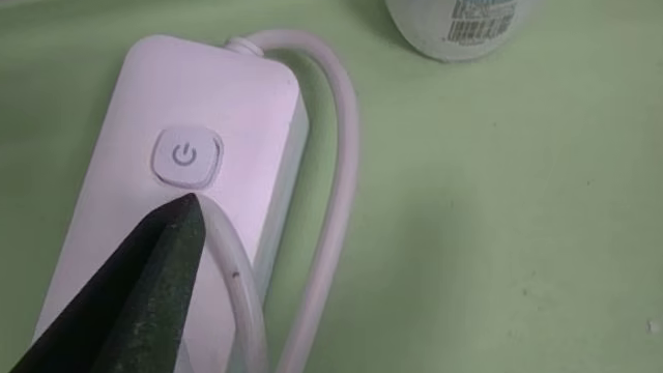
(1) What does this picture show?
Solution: A dark, pointed gripper is over a white device with a power button and a white cable, on a pale green surface with part of a white container at the top edge.
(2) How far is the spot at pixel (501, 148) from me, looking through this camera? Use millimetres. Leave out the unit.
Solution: 213
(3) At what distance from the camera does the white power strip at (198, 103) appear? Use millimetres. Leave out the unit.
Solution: 185
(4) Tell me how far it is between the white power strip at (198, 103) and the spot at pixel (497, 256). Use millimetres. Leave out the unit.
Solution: 99
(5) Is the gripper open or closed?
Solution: The gripper looks closed, with its tips together.
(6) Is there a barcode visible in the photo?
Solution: Yes, there is one.
